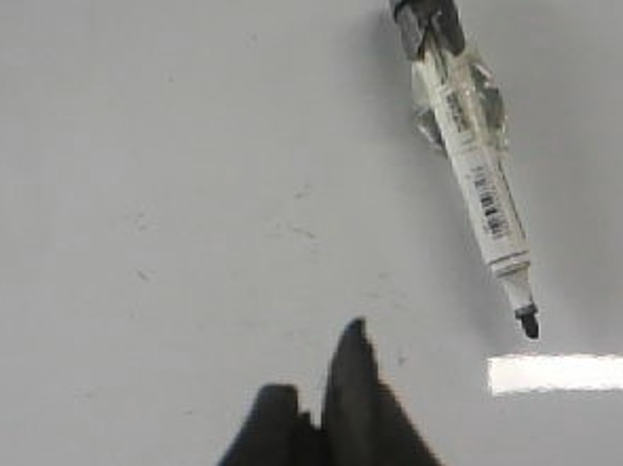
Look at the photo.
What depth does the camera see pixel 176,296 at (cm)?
35.3 centimetres
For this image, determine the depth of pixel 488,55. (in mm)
359 millimetres
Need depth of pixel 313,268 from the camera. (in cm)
35.0 centimetres
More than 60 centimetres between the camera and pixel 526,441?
No
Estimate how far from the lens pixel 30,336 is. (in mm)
355 millimetres
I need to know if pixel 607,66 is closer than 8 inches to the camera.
No
